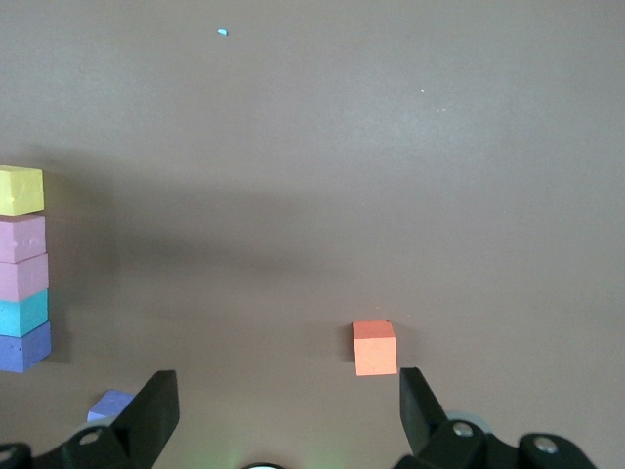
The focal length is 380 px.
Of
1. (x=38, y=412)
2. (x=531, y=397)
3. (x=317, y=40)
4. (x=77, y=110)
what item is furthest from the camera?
(x=38, y=412)

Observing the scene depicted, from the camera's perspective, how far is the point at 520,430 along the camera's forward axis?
63.1 centimetres

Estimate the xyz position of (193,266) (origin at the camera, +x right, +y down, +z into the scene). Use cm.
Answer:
(-19.1, 4.8, 59.5)

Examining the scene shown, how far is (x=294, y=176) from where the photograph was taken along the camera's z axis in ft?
1.826

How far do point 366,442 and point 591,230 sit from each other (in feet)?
1.623

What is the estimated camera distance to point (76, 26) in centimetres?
52.5

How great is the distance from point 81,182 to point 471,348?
0.663 metres

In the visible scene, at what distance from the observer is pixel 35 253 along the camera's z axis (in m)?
0.580

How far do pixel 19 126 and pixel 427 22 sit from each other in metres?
0.608

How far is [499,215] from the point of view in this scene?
55.4cm

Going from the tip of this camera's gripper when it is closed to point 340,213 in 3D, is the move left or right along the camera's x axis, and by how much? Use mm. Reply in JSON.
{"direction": "right", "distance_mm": 49}

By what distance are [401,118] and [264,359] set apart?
433 millimetres

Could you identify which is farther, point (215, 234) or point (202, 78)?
point (215, 234)

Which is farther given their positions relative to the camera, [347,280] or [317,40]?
[347,280]

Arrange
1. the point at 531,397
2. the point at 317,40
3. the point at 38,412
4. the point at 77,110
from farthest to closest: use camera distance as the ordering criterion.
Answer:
the point at 38,412
the point at 531,397
the point at 77,110
the point at 317,40

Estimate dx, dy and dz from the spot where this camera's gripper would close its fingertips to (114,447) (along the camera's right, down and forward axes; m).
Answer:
(-0.043, -0.003, -0.064)

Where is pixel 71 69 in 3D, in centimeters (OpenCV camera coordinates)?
(-35.0, -23.9, 53.8)

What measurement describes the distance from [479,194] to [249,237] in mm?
347

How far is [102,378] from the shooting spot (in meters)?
0.649

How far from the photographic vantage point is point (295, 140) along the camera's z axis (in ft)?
1.788

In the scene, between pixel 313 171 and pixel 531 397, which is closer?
pixel 313 171

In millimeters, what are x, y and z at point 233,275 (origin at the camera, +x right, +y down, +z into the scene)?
(-128, 61, 595)

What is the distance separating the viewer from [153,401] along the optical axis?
0.126 m

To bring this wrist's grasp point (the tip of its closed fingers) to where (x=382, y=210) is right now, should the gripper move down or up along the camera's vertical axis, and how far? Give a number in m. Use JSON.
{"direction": "up", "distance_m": 0.098}

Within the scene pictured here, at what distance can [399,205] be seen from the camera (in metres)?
0.558

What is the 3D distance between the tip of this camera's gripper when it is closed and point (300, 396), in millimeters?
519

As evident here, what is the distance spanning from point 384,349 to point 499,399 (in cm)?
24.0
